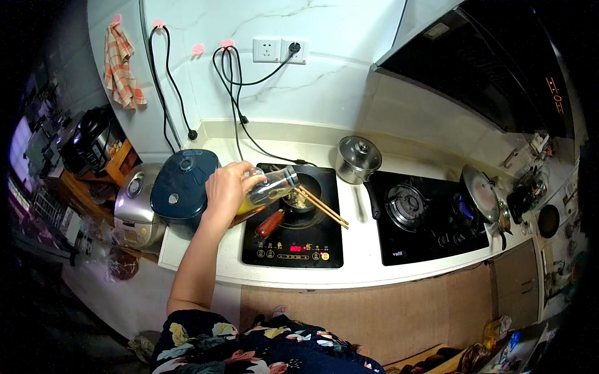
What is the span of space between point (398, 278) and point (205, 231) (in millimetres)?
589

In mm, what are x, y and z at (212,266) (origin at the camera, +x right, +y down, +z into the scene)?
(-155, 138, 296)

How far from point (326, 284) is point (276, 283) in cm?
13.9

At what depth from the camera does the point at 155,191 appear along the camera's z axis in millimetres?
402

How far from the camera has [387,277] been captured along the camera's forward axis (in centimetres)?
52.2

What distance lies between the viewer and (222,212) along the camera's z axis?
1.026ft

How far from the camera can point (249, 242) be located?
500mm

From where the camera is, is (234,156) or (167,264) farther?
(234,156)

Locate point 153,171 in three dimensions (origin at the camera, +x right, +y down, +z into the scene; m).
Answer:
(-0.544, -0.064, 0.560)

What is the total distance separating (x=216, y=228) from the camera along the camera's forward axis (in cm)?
30.4

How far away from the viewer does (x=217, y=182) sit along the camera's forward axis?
32.0cm

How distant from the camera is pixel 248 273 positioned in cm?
49.2

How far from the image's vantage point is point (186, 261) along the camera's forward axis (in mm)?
290

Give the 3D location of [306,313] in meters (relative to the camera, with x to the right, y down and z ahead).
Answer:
(0.043, 0.803, 1.046)

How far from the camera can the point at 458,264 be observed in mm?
551

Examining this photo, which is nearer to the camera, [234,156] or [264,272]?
[264,272]

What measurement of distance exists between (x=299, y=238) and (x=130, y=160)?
2.449ft

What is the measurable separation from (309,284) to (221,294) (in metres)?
0.859

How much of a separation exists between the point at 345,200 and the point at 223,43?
2.209 feet

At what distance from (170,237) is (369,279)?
64.7cm
